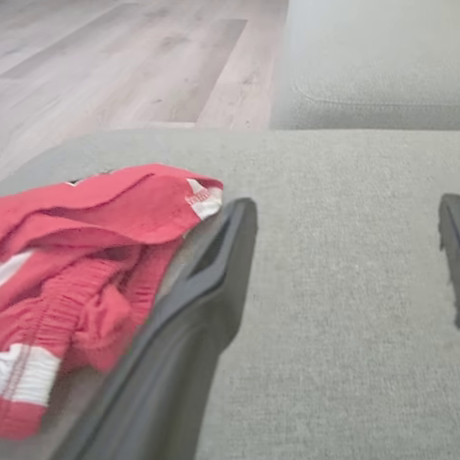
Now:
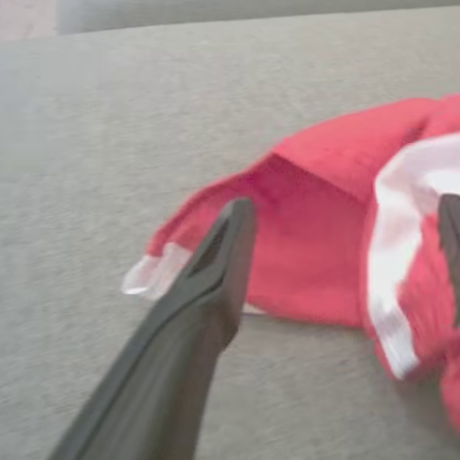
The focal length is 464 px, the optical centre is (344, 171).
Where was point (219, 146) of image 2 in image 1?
[423, 224]
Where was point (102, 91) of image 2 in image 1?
[333, 173]
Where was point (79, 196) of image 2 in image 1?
[323, 244]
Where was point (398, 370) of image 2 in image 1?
out of view
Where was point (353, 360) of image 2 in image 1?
out of view
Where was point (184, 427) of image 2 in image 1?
on the gripper
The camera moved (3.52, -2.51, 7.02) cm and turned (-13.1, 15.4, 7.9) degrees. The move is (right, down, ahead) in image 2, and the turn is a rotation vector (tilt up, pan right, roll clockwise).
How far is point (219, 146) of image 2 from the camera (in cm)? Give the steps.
Match in image 1: (423, 224)
Lens distortion: small
Corrected for the turn = (423, 224) rotated by (13.1, -15.4, -7.9) degrees = (296, 114)
Parallax in x = 296 − 219 = 77 px
Pixels from centre = 296 − 344 = -48 px
Depth = (focal length × move right − pixels from centre × move ahead) ÷ parallax = (464 × 3.52 − (-48) × 7.02) ÷ 77 = (1633.28 − (-336.96)) ÷ 77 = 1970.24 ÷ 77 = 25.6 cm
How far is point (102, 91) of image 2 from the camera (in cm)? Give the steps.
Match in image 1: (333, 173)
Lens distortion: small
Corrected for the turn = (333, 173) rotated by (13.1, -15.4, -7.9) degrees = (195, 73)
Parallax in x = 195 − 102 = 93 px
Pixels from centre = 195 − 344 = -149 px
Depth = (focal length × move right − pixels from centre × move ahead) ÷ parallax = (464 × 3.52 − (-149) × 7.02) ÷ 93 = (1633.28 − (-1045.98)) ÷ 93 = 2679.26 ÷ 93 = 28.8 cm
